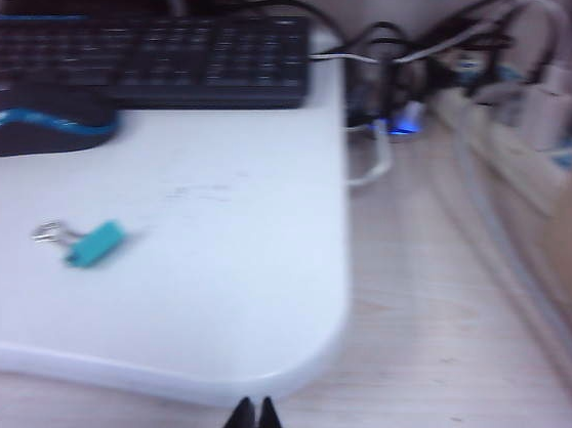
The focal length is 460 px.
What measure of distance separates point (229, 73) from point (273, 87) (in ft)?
0.127

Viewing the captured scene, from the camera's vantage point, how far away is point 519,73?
1.494 ft

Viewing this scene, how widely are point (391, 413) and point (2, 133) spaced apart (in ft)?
0.925

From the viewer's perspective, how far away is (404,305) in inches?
10.90

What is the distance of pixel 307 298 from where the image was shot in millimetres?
208

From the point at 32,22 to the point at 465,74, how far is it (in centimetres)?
40.7

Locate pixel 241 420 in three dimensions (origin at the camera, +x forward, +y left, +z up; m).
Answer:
(0.086, 0.008, -0.038)

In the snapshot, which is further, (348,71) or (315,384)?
(348,71)

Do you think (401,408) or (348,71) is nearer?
(401,408)

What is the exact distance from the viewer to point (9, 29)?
42.7cm

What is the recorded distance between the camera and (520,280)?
28.9 centimetres

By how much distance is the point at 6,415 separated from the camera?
0.228 m

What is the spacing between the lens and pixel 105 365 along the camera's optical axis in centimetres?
18.6

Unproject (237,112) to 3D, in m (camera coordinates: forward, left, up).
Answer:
(0.360, 0.037, 0.078)

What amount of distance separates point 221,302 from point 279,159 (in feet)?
0.408

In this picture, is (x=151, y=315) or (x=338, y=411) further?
(x=338, y=411)

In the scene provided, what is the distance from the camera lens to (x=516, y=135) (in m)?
0.365

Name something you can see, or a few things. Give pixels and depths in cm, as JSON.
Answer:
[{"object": "teal clip", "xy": [92, 242], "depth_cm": 22.4}]
